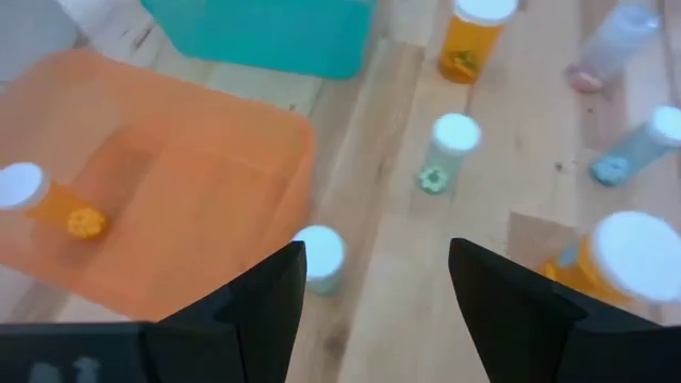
(1) How much lateral travel brings the tool tip in line with the small bottle located at (653, 139) (cm)? Number only. Positive means left.
Solution: -18.4
(2) Where is the small bottle located at (653, 139) vertically relative to where my hand is pointing, in the wrist camera image (cm)? Number only. Positive means up.
Solution: 1.5
(3) lateral delta fingertips to the round white cap located at (325, 246)
Give it in cm. Number only. Count left as positive.
Solution: 1.9
(4) How far does the arm still need to advance before the fingertips are even with the small bottle located at (653, 139) (cm)? Number only.
Solution: 11.6
(5) Is the round white cap located at (325, 246) beyond where the jaws end up after a 8cm advance along their pointing direction? True or false?
Solution: False.
